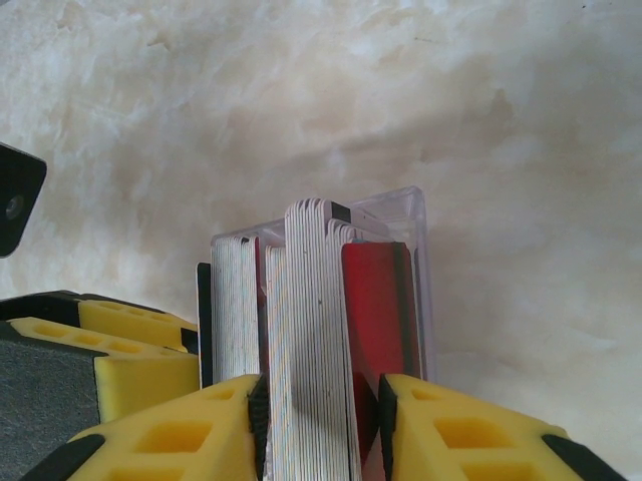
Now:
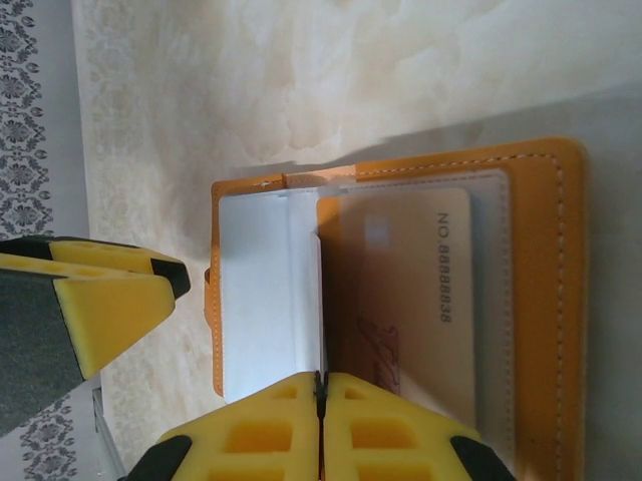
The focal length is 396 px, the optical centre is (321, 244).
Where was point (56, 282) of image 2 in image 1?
moved
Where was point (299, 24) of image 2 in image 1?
[122, 252]
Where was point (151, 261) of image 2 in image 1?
moved
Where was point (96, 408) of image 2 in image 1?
out of view
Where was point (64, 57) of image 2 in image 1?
out of view
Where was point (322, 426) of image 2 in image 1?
on the gripper
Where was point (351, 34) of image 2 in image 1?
[144, 268]
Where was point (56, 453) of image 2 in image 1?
out of view
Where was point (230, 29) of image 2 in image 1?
[84, 235]
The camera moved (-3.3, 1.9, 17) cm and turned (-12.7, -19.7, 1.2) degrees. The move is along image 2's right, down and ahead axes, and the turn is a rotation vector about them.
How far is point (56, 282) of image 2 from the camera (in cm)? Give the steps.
Match in image 1: it moved, so can't triangulate
Depth: about 12.6 cm
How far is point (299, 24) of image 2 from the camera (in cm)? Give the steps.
Match in image 1: (122, 252)
Lens distortion: small
Corrected for the turn = (122, 252) rotated by (12.7, 19.7, -1.2) degrees = (270, 168)
Shift in y = 168 - 24 = 144 px
Pixels from centre = 168 - 244 = -76 px
Depth = (focal length * move down - pixels from centre * move ahead) / shift = (396 * 1.9 - (-76) * 17) / 144 = (752.4 - (-1292)) / 144 = 2044.4 / 144 = 14.2 cm
